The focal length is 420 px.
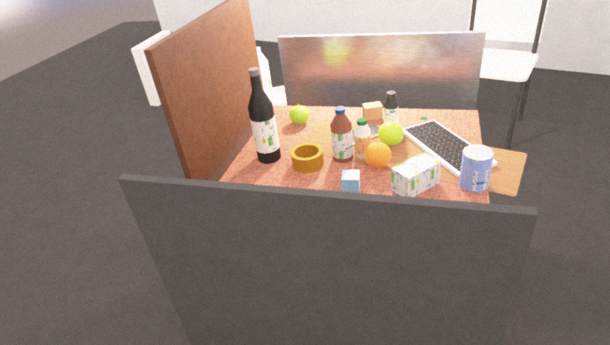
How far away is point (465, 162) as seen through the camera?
1.071 metres

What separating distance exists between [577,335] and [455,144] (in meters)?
0.893

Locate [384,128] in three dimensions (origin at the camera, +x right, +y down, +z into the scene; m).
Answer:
(0.248, -0.138, 1.303)

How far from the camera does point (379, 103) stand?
1.490 metres

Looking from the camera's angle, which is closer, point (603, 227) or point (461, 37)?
point (461, 37)

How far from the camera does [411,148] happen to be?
4.304 ft

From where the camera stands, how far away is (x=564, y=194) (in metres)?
2.144

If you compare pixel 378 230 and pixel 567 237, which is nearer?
pixel 378 230

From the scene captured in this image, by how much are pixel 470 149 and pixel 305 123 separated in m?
0.632

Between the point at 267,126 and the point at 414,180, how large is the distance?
461 millimetres

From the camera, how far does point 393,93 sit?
4.487 feet

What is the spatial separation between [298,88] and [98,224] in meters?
1.414

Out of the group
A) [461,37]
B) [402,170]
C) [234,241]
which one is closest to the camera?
[234,241]

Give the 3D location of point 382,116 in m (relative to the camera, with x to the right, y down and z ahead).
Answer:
(0.276, -0.199, 1.490)

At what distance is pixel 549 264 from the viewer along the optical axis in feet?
5.873

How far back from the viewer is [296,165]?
1260 mm

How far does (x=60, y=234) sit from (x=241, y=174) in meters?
1.573

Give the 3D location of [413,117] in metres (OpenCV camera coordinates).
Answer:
(0.386, -0.195, 1.477)

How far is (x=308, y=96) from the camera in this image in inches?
71.57

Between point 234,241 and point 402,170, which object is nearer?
point 234,241

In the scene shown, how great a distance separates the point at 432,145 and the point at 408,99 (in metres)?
0.469

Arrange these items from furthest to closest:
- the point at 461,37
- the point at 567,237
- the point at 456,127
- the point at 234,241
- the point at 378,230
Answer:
the point at 567,237, the point at 461,37, the point at 456,127, the point at 234,241, the point at 378,230

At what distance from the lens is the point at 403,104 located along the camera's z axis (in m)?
1.722
